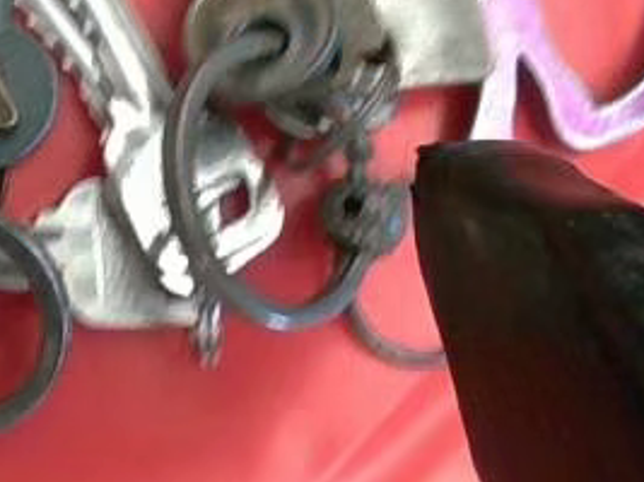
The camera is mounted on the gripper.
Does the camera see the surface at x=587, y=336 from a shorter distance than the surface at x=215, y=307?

yes

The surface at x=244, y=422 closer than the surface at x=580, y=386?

no

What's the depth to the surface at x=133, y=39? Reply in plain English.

The camera sees the surface at x=133, y=39 at a depth of 120 mm.

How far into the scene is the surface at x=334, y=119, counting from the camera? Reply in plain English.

The photo places the surface at x=334, y=119 at a depth of 123 mm.

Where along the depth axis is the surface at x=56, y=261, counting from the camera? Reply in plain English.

Judging by eye, the surface at x=56, y=261 is 115 mm from the camera.

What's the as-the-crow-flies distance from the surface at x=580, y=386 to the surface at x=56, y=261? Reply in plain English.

The surface at x=56, y=261 lies at a distance from the surface at x=580, y=386 of about 65 mm.

